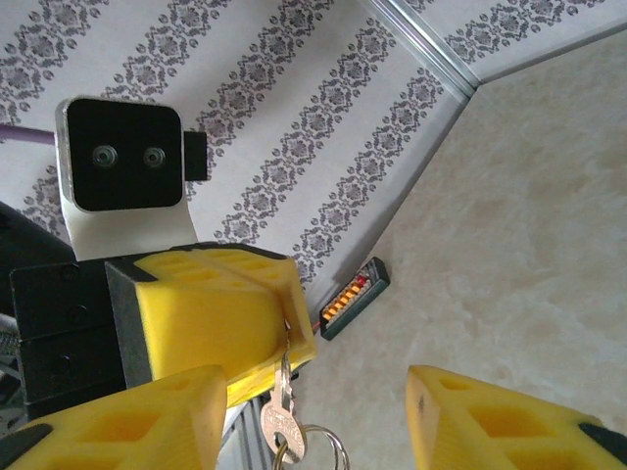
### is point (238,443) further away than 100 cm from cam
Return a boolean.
False

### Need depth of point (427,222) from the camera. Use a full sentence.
The camera's distance to point (427,222) comes out to 59.0 cm.

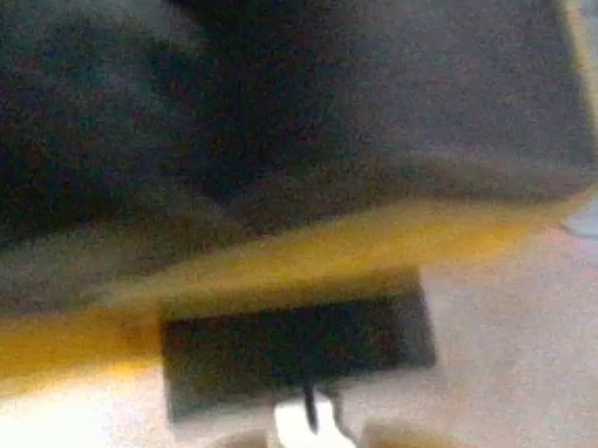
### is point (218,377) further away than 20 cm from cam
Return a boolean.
False

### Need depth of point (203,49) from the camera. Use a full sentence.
The camera's distance to point (203,49) comes out to 5.0 cm.

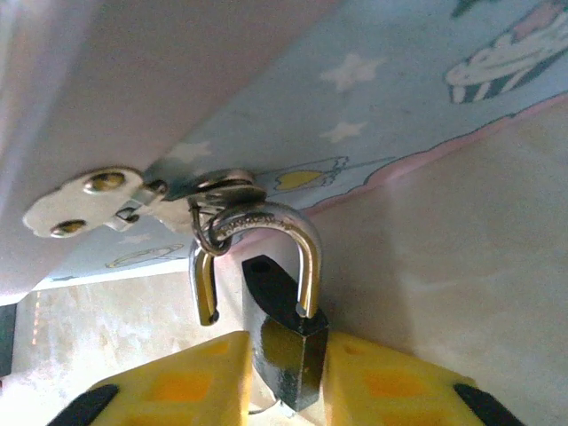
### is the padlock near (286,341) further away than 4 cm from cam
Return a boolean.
True

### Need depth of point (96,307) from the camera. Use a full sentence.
The camera's distance to point (96,307) comes out to 22.1 cm.

